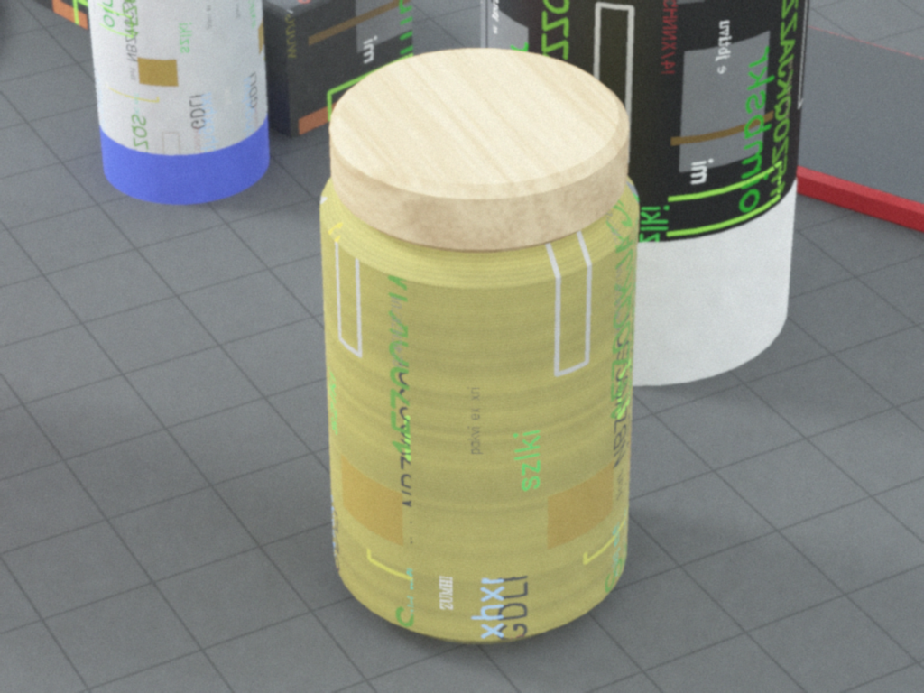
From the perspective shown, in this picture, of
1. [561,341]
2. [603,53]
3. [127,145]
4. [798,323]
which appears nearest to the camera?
[561,341]

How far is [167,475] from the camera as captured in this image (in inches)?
24.19

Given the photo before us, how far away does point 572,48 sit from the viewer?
59.8 centimetres

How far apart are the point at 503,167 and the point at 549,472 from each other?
6.6cm

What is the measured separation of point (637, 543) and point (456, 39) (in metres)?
0.242

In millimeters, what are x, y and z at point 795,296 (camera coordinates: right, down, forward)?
(83, -12, 675)

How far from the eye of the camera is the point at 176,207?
0.712 meters

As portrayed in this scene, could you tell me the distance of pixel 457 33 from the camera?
79.3 centimetres

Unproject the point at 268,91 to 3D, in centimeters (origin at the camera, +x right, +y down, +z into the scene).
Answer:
(-5.3, -7.0, 74.0)

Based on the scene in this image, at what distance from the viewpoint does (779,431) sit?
0.627 m

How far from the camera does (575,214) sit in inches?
20.07

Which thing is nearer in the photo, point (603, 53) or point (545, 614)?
point (545, 614)

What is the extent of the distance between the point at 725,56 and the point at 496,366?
0.116 meters

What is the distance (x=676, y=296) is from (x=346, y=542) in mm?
112

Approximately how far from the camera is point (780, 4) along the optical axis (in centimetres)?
60.1

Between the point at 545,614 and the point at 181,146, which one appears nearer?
the point at 545,614

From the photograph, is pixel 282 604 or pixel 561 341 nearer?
pixel 561 341

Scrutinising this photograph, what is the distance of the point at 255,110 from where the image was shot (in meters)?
0.712

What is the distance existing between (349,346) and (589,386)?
48 mm

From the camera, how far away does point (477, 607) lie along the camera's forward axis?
21.72 inches

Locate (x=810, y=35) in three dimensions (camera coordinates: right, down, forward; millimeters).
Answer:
(100, -89, 773)

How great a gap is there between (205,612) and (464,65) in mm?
130

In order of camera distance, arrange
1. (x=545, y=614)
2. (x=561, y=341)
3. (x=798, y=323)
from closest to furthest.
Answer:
(x=561, y=341), (x=545, y=614), (x=798, y=323)
